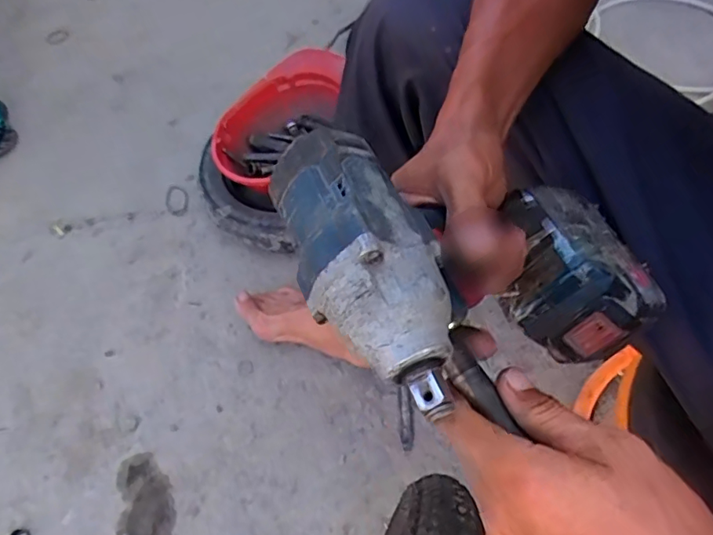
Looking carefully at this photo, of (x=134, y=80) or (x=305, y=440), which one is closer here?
(x=305, y=440)

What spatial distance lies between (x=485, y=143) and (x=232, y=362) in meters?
0.61

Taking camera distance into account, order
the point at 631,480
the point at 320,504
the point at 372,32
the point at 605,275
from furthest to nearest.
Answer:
the point at 320,504 → the point at 372,32 → the point at 605,275 → the point at 631,480

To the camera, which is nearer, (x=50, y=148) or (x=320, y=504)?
(x=320, y=504)

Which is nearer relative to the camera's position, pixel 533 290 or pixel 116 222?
pixel 533 290

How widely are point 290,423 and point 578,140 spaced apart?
0.53 metres

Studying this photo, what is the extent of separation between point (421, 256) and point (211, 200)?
27.83 inches

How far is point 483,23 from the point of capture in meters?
0.35

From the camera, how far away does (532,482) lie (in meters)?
0.21

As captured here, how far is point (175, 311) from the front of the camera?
85.7 cm

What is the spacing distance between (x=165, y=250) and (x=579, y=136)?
2.380ft

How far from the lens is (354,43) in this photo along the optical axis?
498mm

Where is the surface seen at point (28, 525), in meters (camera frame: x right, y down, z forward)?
(-0.443, 0.348, 0.701)

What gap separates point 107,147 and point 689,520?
1.33 meters

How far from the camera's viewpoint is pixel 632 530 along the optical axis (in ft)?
0.65

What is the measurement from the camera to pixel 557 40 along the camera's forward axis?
0.38 meters

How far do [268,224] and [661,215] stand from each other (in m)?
0.56

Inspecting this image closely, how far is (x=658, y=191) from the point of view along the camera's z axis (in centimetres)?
40.9

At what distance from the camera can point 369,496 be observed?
2.204 feet

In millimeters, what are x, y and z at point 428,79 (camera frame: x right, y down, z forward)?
(59, -154, 425)

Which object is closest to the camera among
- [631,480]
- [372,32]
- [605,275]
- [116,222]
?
[631,480]

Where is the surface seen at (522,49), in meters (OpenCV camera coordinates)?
(0.112, -0.147, 0.350)

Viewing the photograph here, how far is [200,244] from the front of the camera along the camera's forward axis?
3.044 ft
